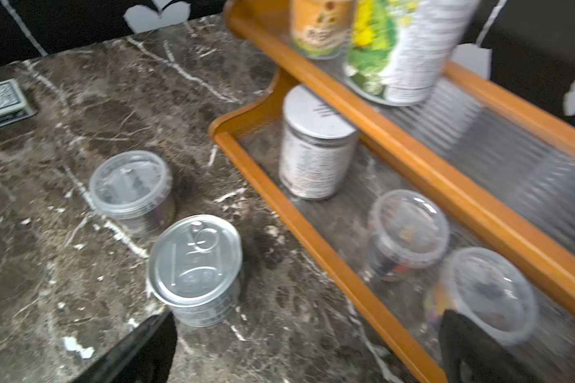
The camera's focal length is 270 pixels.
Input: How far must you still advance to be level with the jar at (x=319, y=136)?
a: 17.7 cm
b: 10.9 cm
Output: a: 17.7 cm
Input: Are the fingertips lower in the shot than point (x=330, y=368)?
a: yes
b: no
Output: b: no
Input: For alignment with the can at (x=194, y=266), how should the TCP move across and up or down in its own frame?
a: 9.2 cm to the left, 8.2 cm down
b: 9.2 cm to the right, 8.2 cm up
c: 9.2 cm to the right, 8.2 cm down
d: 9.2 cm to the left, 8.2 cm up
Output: a: 9.2 cm to the left, 8.2 cm down
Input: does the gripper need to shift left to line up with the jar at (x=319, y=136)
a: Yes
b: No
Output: b: No
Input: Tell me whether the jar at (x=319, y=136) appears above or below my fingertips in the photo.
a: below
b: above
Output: b: above
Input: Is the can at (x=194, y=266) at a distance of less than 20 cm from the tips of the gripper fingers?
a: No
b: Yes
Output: b: Yes
